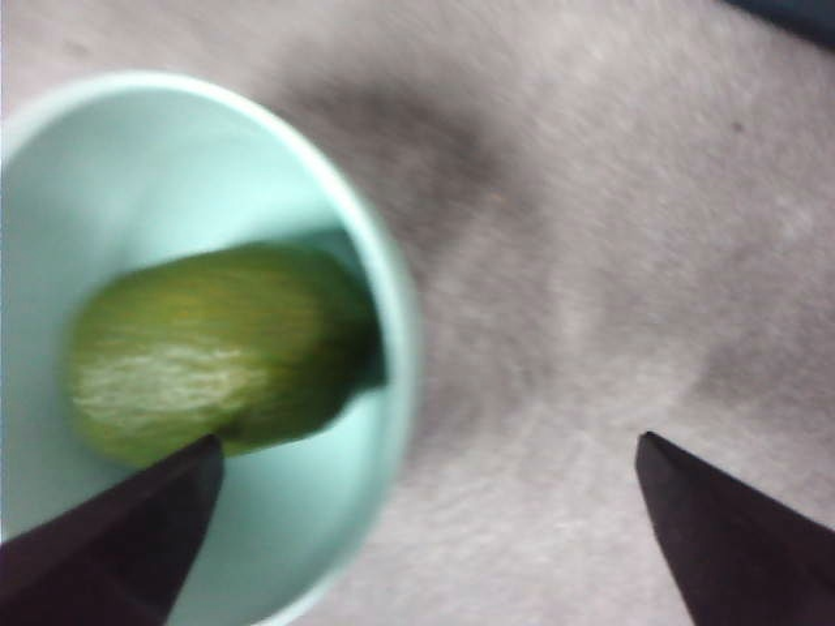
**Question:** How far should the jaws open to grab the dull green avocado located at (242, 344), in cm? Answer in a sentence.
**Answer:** Edge to edge, the dull green avocado located at (242, 344) spans 4.3 centimeters.

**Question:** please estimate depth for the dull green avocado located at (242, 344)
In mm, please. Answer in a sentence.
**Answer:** From where the picture was taken, the dull green avocado located at (242, 344) is about 118 millimeters away.

